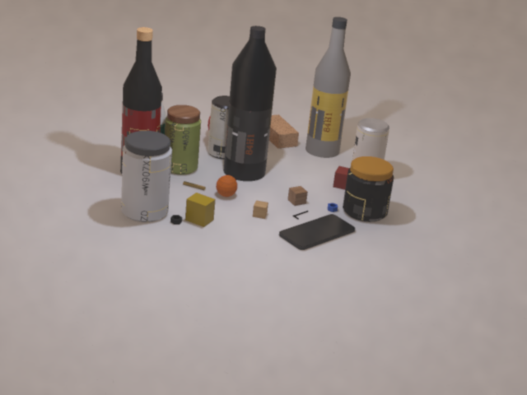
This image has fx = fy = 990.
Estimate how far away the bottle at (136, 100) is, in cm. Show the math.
Physical span ~ 7.3 cm
Endpoints: (123, 100), (161, 101)
Apparent span = sqrt((161 - 123)**2 + (101 - 100)**2) = 38 px
Distance from the camera = focal length * physical span / apparent span = 990 * 7.3 / 38 = 190.2 cm
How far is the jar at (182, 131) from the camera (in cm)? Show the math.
Physical span ~ 14.0 cm
Endpoints: (182, 104), (182, 174)
Apparent span = 174 - 104 = 70 px
Distance from the camera = focal length * physical span / apparent span = 990 * 14.0 / 70 = 198.0 cm
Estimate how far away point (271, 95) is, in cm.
195.8
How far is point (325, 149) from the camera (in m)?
2.148
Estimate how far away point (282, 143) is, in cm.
217.5
